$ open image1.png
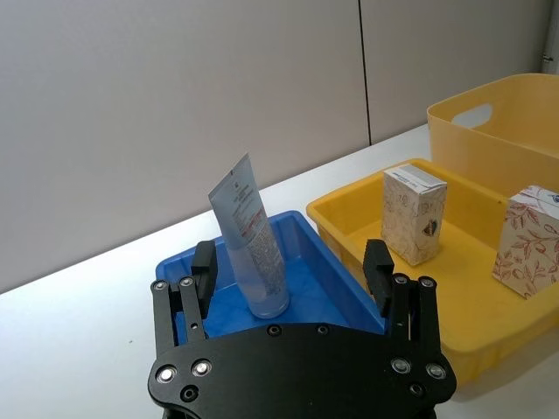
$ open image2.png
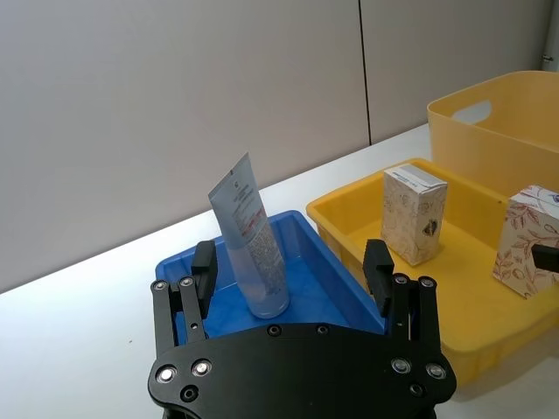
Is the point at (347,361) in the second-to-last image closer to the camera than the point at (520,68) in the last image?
Yes.
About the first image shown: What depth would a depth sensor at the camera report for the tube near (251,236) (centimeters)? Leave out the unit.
29.3
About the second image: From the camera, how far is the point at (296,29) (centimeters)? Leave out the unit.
49.3
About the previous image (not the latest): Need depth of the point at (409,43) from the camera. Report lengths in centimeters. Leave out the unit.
58.8
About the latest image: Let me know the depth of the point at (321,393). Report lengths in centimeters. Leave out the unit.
9.9
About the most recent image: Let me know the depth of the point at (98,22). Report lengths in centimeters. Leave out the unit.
39.1
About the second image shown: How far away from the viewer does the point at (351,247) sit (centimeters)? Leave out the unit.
32.8
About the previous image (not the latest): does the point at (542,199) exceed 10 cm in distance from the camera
Yes.
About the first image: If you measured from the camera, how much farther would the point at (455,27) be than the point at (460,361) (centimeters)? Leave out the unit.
37.8
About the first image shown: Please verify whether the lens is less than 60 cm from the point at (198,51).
Yes.
